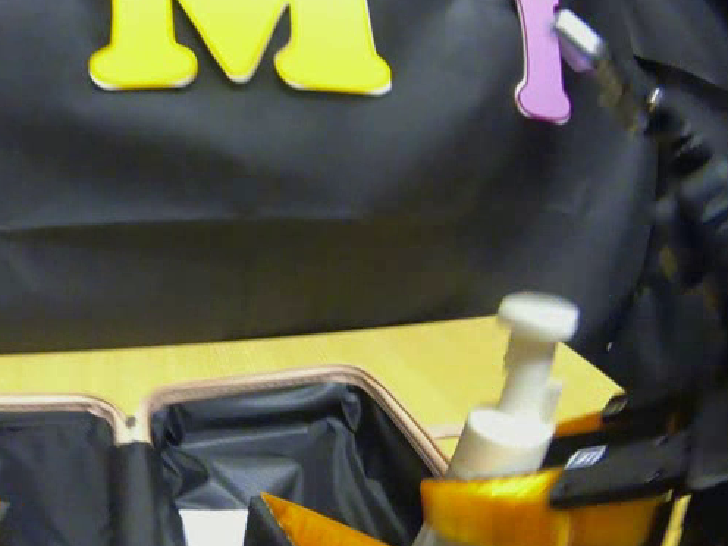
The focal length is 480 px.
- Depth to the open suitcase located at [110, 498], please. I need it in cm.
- 23.6 cm
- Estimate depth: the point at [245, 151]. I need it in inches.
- 18.6 in
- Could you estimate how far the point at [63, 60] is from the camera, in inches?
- 13.9 in
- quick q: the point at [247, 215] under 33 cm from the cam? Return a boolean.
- false
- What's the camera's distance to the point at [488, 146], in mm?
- 620 mm
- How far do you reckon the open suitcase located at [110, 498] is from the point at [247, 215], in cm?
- 35.8 cm
